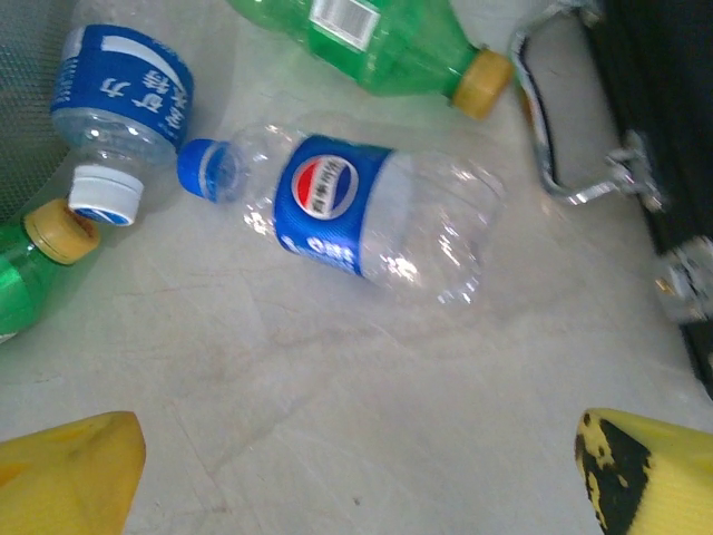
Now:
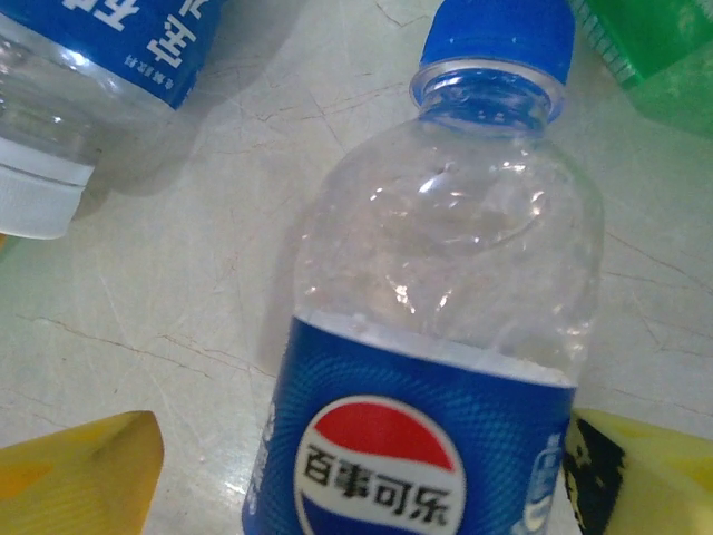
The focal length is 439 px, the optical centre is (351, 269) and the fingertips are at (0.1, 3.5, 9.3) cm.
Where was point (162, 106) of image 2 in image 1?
[173, 148]
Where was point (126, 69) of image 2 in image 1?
[159, 128]
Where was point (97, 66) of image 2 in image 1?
[149, 128]
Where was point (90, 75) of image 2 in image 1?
[146, 133]
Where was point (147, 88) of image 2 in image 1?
[167, 138]
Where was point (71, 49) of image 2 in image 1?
[139, 121]
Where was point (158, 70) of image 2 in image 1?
[170, 130]
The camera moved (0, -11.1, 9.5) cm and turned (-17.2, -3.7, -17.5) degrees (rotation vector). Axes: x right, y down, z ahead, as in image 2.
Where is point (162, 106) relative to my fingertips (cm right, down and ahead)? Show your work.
Match in image 1: (173, 148)
Lens distortion: small
Without the rotation = (173, 148) rotated by (17.2, 3.7, 17.5) degrees = (251, -59)
Shift in y = -59 − 106 = -165 px
Pixels from centre = -59 − 269 = -328 px
Depth = (focal length × move down − pixels from centre × move ahead) ÷ shift = (439 × (-11.1) − (-328) × 9.5) ÷ (-165) = (-4872.9 − (-3116)) ÷ (-165) = -1756.9 ÷ (-165) = 10.6 cm
Right of the camera = (x − centre x) × depth ÷ focal length = (162 − 351) × 10.6 ÷ 439 = -4.6 cm
Down from the camera = (y − centre y) × depth ÷ focal length = (106 − 269) × 10.6 ÷ 439 = -3.9 cm
From the fingertips = (right, down, depth) − fingertips = (-4.6, -3.9, 10.6) − (0.1, 3.5, 9.3) = (-4.7, -7.4, 1.3) cm
Between the fingers? no
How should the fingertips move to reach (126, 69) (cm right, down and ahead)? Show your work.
Match in image 1: (159, 128)
Lens distortion: small
Without the rotation = (159, 128) rotated by (17.2, 3.7, 17.5) degrees = (241, -90)
Shift in y = -90 − 69 = -159 px
Pixels from centre = -90 − 269 = -359 px
Depth = (focal length × move down − pixels from centre × move ahead) ÷ shift = (439 × (-11.1) − (-359) × 9.5) ÷ (-159) = (-4872.9 − (-3410.5)) ÷ (-159) = -1462.4 ÷ (-159) = 9.2 cm
Right of the camera = (x − centre x) × depth ÷ focal length = (126 − 351) × 9.2 ÷ 439 = -4.7 cm
Down from the camera = (y − centre y) × depth ÷ focal length = (69 − 269) × 9.2 ÷ 439 = -4.2 cm
From the fingertips = (right, down, depth) − fingertips = (-4.7, -4.2, 9.2) − (0.1, 3.5, 9.3) = (-4.8, -7.7, -0.1) cm
Between the fingers? no
